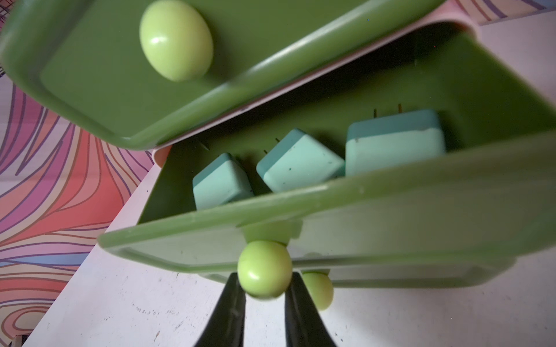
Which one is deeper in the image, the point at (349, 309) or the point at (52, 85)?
the point at (349, 309)
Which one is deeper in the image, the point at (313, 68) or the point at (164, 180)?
the point at (164, 180)
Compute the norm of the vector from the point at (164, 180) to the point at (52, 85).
81 millimeters
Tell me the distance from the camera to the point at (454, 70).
88 millimeters
